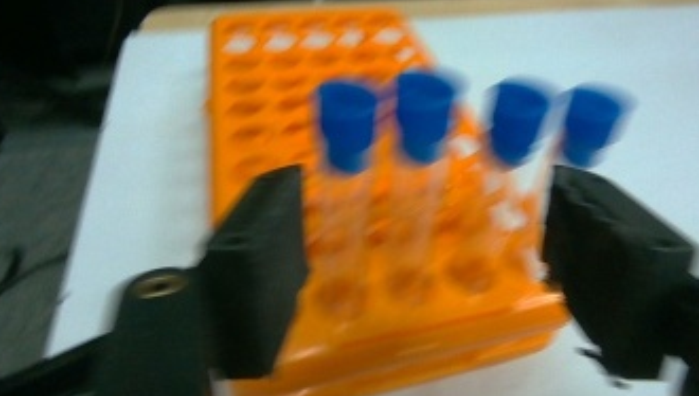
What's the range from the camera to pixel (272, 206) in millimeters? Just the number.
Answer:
85
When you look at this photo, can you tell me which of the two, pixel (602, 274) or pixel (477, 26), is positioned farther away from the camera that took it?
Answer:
pixel (477, 26)
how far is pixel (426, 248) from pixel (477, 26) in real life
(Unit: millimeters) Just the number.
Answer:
336
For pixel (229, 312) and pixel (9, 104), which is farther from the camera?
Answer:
pixel (9, 104)
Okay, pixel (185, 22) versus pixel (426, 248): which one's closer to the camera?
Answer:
pixel (426, 248)
